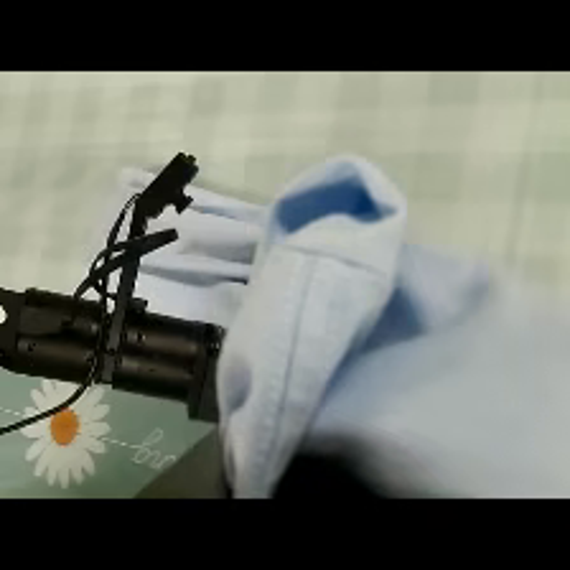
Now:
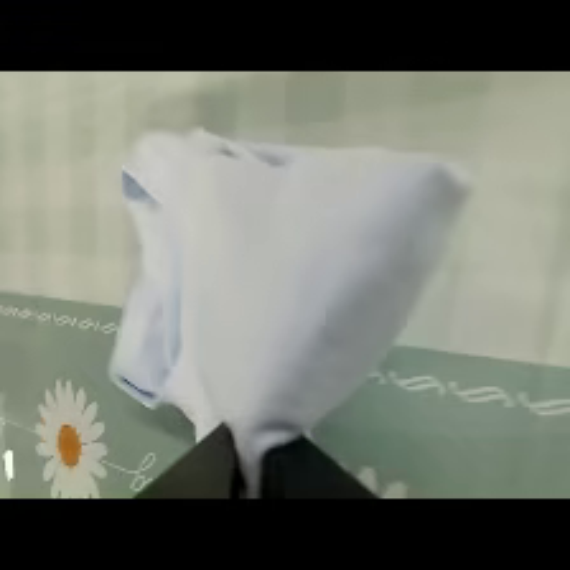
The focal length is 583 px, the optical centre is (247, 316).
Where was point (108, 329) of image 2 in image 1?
hidden
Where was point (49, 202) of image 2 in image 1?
[85, 216]
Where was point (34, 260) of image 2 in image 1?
[55, 263]
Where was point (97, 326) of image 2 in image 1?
hidden
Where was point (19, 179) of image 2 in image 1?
[53, 194]
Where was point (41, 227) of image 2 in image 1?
[71, 236]
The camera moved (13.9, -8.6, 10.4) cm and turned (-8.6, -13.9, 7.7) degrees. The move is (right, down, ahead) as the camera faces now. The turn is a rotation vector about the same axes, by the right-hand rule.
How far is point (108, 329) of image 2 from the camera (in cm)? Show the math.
Same point in image 1: hidden, so can't triangulate
Depth ≈ 48.4 cm
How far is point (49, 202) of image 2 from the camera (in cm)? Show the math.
Same point in image 1: (85, 216)
Lens distortion: small
With the camera's turn undone = (85, 216) rotated by (8.6, 13.9, -7.7) degrees = (210, 142)
Shift in x = 210 − 49 = 161 px
Pixels from centre = 210 − 247 = -37 px
Depth = (focal length × move right − pixels from centre × move ahead) / shift = (583 × 13.9 − (-37) × 10.4) / 161 = (8103.7 − (-384.8)) / 161 = 8488.5 / 161 = 52.7 cm
